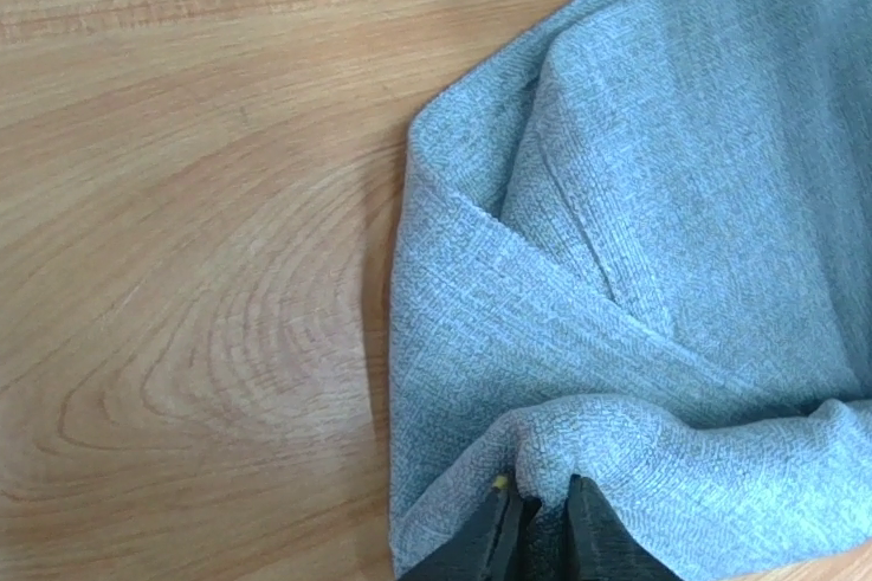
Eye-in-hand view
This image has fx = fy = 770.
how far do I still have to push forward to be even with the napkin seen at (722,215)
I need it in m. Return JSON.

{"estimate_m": 0.09}

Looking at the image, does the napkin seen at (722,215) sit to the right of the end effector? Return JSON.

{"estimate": true}

